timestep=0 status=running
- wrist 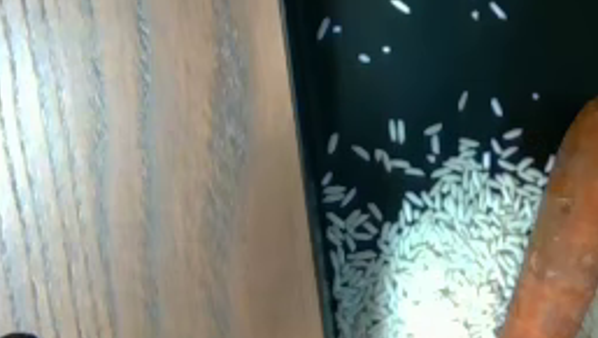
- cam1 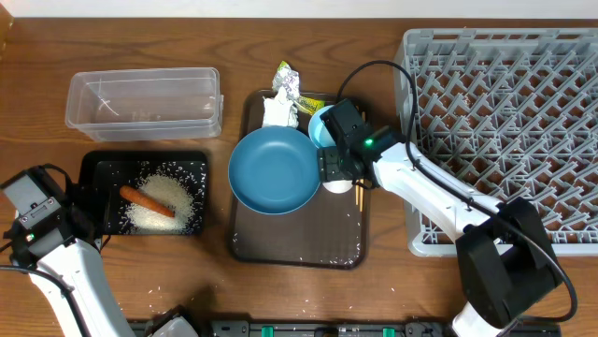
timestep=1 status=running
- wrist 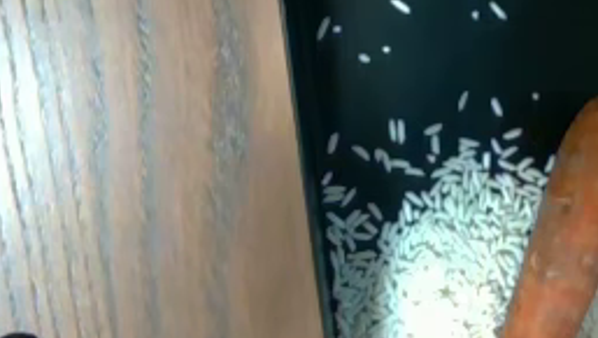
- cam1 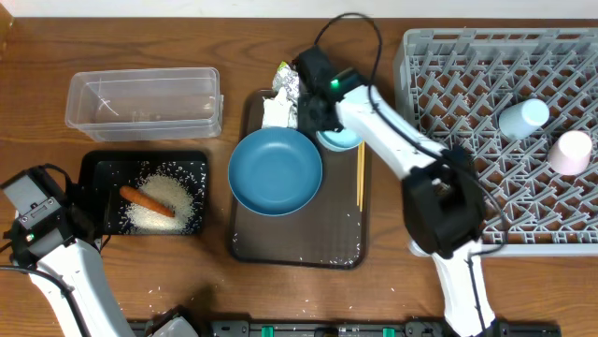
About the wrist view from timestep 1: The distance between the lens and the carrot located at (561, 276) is 22 cm.
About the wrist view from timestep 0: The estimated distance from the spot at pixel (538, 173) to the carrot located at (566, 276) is 4 cm.
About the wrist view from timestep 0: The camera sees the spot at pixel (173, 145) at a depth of 23 cm.
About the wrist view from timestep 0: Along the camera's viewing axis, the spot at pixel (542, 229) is 23 cm out.
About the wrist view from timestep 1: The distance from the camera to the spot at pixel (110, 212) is 23 cm.
